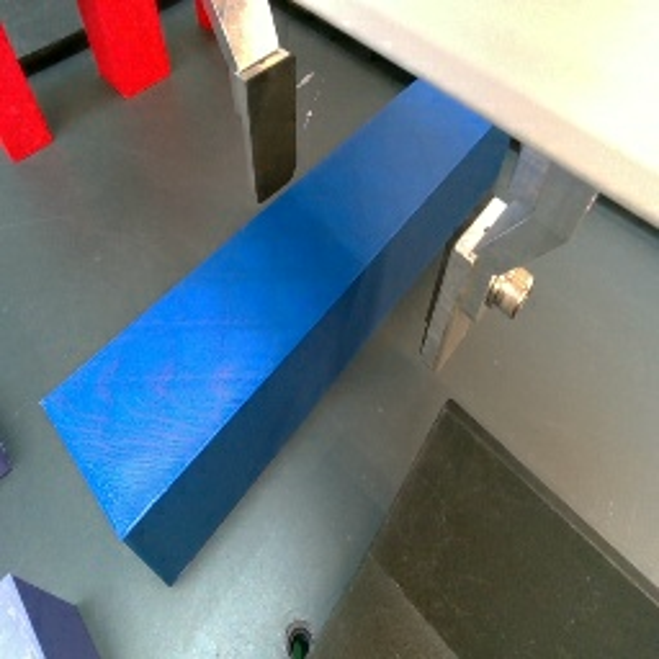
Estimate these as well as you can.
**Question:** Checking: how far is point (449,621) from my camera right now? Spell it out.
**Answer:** four inches

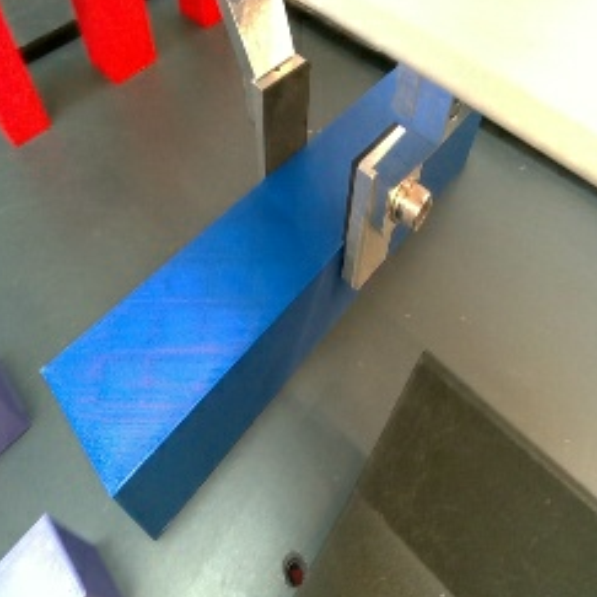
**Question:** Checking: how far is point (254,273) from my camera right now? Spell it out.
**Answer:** six inches

